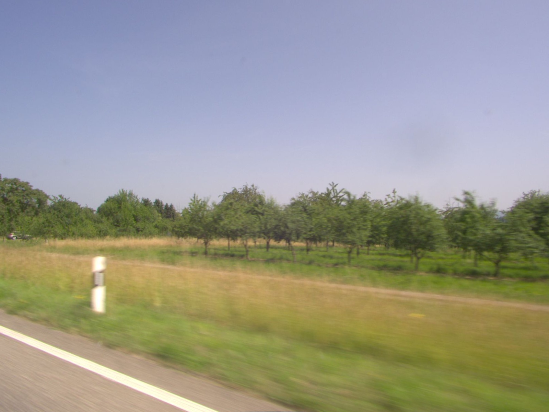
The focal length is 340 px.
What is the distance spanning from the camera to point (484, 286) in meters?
16.7

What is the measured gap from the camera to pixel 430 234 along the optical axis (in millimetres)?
18903

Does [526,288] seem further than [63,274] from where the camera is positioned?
Yes

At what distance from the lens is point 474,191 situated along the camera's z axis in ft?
75.3

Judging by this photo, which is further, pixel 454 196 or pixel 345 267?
pixel 454 196

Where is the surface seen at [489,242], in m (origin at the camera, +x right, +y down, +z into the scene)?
(11.75, 1.91, 18.40)

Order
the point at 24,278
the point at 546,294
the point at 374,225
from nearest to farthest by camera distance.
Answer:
the point at 24,278 → the point at 546,294 → the point at 374,225

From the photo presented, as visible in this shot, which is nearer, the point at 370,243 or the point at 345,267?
the point at 345,267

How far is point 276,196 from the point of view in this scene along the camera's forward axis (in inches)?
1225

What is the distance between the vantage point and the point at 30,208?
2505cm

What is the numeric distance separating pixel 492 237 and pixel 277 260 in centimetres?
1270

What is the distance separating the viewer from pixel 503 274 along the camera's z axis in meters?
19.7

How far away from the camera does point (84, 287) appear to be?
27.5 feet

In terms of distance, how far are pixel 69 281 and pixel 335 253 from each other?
25.1m

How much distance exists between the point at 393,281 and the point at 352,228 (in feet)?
28.7

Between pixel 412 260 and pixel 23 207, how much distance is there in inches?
1235

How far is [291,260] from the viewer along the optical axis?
25.6 m

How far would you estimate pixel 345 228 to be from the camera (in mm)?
22732

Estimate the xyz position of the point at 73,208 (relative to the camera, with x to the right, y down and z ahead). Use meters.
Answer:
(-41.87, 0.56, 70.15)

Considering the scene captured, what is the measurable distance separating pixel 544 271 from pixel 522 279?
5256mm

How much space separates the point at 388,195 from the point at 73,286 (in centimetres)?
4009

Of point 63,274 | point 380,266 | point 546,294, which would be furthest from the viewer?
point 380,266

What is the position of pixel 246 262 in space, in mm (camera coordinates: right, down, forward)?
(-1935, 3769, 23324)
